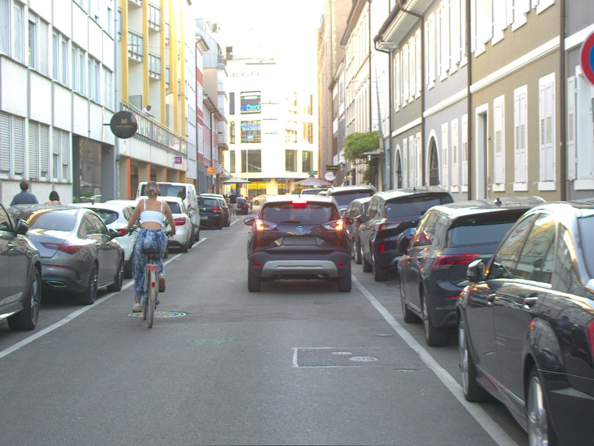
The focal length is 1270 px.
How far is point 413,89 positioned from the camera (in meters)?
53.2

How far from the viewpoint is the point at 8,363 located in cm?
1225

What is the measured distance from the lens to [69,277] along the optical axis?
708 inches

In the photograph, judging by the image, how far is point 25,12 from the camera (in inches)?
1198

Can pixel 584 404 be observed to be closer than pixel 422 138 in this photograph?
Yes

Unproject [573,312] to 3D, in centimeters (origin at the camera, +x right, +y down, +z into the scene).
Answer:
(127, 41, 588)

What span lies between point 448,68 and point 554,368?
36713 millimetres

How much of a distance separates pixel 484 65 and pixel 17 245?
22277mm

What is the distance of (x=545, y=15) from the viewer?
25.7 meters

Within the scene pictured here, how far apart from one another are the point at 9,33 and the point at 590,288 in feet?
79.2

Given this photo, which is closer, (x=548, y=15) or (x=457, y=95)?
(x=548, y=15)

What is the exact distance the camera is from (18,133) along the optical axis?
30.0 metres

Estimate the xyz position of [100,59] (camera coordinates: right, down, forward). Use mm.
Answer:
(-6608, -5467, 42770)

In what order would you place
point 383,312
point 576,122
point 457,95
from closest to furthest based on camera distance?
point 383,312, point 576,122, point 457,95

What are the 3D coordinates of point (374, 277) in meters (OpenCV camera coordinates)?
(1.50, 1.04, 24.73)

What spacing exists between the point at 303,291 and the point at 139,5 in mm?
35893

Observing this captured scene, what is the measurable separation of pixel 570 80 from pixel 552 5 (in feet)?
6.63

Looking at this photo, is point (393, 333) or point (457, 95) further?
point (457, 95)

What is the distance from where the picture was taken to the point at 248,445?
315 inches

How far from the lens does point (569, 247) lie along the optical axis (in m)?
6.72

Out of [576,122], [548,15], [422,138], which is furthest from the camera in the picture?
[422,138]

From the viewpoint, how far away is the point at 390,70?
212 ft

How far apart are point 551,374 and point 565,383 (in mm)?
300
